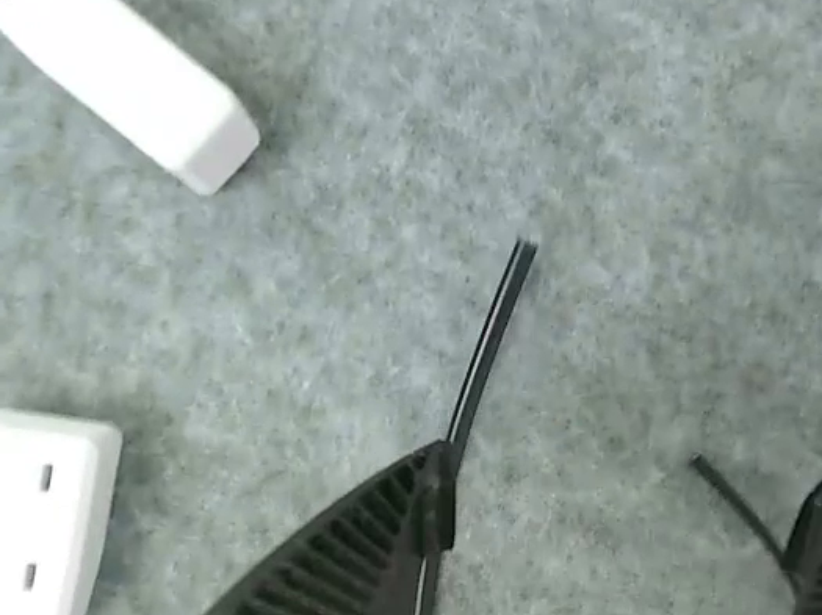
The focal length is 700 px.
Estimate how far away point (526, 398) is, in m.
0.189
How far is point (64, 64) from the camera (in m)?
0.143
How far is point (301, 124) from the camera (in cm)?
17.8
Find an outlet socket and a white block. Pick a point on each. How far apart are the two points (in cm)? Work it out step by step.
Outlet socket: at (39, 526), depth ≈ 15.5 cm
White block: at (133, 80), depth ≈ 14.4 cm
Difference across the image ≈ 9.7 cm
Depth difference = 15.5 - 14.4 = 1.1 cm
Straight-line distance = √(difference across the image² + depth difference²) = √(9.7² + 1.1²) = 9.8 cm
